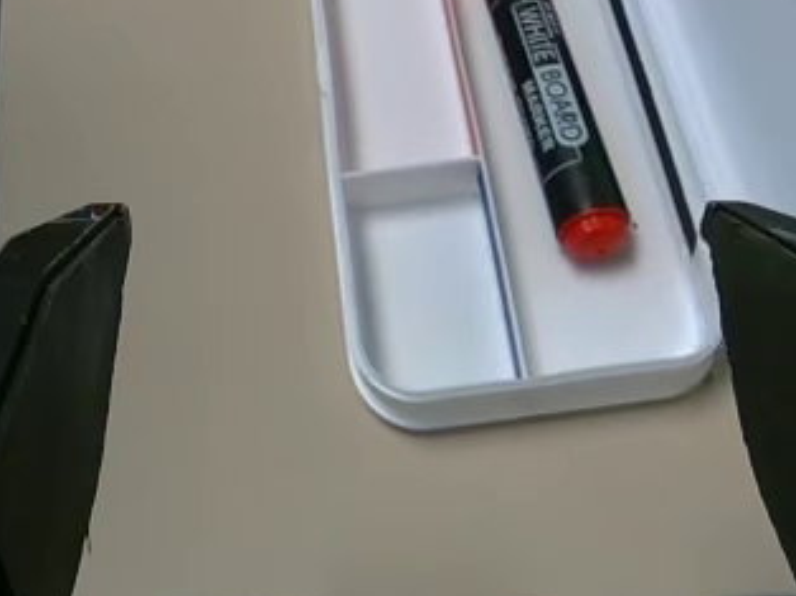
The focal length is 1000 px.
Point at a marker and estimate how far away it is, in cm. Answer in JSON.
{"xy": [571, 158], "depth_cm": 24.7}
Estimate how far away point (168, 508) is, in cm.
22.0
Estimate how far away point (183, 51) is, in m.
0.296
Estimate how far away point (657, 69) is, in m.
0.262
